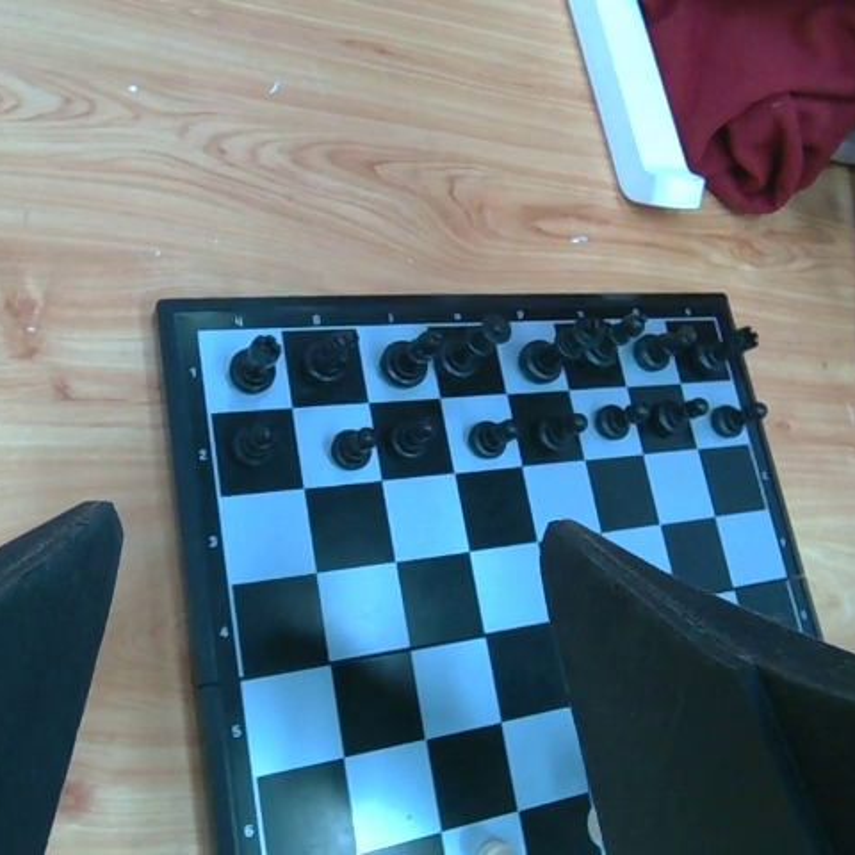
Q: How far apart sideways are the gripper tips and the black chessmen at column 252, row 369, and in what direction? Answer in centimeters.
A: Left: 3.0 cm
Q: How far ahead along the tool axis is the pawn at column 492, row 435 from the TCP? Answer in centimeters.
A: About 11.7 cm
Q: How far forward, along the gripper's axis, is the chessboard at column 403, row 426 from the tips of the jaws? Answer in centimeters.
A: About 11.2 cm
